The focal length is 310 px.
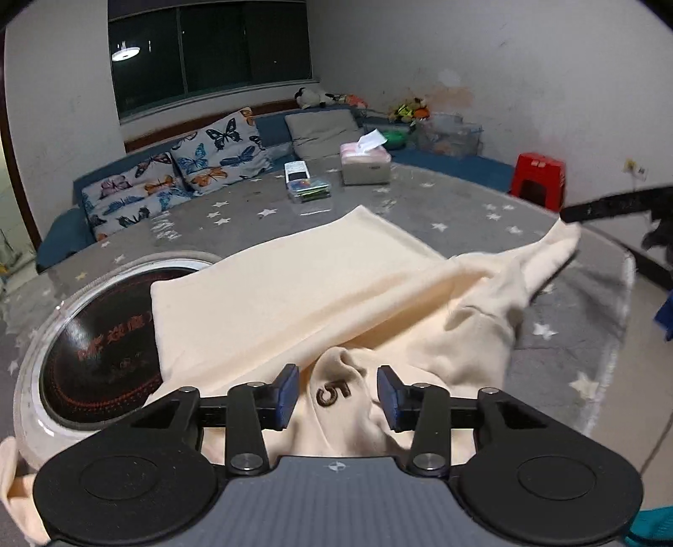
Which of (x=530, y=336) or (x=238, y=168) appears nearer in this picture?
(x=530, y=336)

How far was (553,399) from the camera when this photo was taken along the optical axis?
0.18 metres

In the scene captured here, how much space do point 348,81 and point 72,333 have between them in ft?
10.21

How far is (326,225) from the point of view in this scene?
39.0 cm

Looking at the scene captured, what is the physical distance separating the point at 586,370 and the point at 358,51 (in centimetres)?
306.8

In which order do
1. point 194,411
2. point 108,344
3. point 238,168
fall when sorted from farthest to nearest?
point 238,168 > point 108,344 > point 194,411

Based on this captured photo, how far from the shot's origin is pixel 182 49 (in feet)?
6.13

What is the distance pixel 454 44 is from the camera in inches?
63.11

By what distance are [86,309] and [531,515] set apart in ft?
1.46

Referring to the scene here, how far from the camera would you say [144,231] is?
471mm

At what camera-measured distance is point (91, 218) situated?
1339 mm

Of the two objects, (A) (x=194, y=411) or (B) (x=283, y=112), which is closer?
(A) (x=194, y=411)

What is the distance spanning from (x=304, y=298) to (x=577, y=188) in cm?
211.9

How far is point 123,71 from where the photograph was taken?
1.63 m

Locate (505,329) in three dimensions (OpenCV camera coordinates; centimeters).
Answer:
(11.3, 2.3, 19.0)

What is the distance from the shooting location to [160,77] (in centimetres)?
189.6

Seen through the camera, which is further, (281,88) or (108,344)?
(281,88)

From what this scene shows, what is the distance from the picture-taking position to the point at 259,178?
643mm

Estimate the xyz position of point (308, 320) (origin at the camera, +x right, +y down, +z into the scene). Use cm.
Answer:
(-2.4, 2.0, 25.2)

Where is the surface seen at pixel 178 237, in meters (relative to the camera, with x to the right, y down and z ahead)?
(-0.245, -0.088, 0.428)

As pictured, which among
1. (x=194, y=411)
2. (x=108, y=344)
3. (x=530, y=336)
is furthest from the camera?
(x=108, y=344)

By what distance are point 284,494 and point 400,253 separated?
29.6cm

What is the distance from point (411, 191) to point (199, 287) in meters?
0.37
